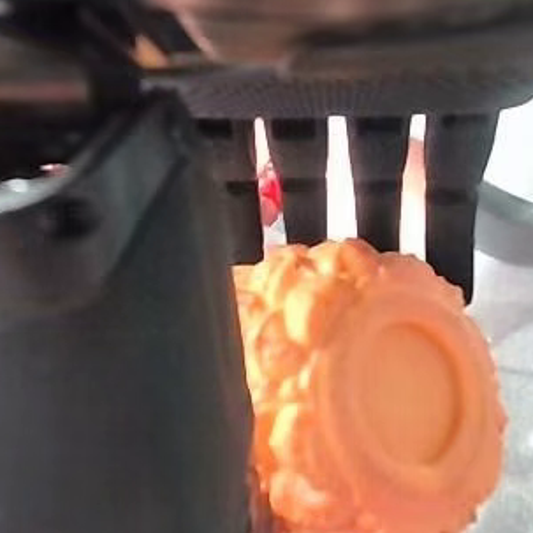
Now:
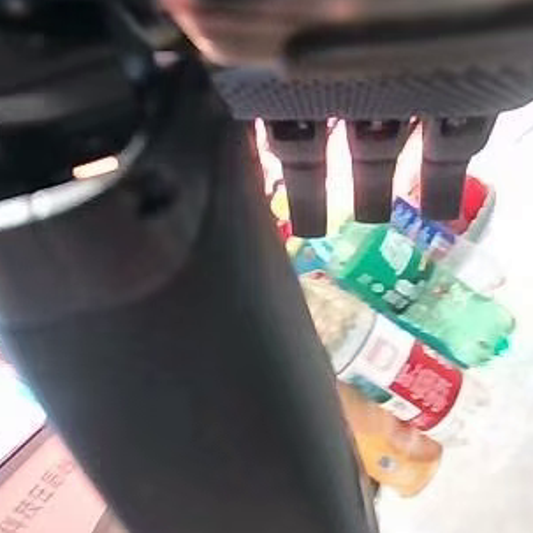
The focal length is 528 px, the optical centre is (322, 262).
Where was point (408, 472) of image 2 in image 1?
hidden
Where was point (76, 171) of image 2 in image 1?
moved
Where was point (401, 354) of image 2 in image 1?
hidden
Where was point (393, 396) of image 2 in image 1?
hidden
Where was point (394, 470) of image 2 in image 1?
hidden
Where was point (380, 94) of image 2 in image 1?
on the gripper
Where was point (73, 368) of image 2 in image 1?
on the gripper
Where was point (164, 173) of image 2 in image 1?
on the gripper
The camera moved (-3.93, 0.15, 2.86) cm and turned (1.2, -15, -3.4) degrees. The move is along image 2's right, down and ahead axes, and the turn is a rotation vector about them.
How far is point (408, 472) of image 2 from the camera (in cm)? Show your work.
Same point in image 1: hidden, so can't triangulate
Depth ≈ 38.9 cm
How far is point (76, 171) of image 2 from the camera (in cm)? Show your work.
Same point in image 1: it moved, so can't triangulate
Depth ≈ 4.9 cm
